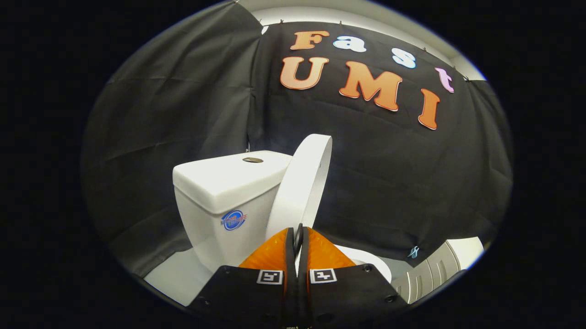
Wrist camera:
> Would you say the spot at (399, 254) sits under 0.4 metres away from the camera? Return a boolean.
False
> Guess how far the spot at (225, 105) is from the lens. Measure in m. Leave out the unit.
0.978
> What's the depth to the spot at (346, 243)? Measure in m. Leave out the unit.
1.120
> Report the point-to-point distance between the spot at (361, 70) and the spot at (399, 254). Measure in m. Leave out the unit.
1.863
> Tell me the distance from the camera to the spot at (361, 70). Measure in m. Leave out the unit.
0.761
> Checking: how far is the spot at (298, 105) from my camera right now? Measure in m. Leave out the unit.
1.032
> Depth to the spot at (327, 192), please. Measure in m. Leave out the unit.
1.105
> depth of the spot at (303, 79)
Measure in m. Leave out the unit.
0.956
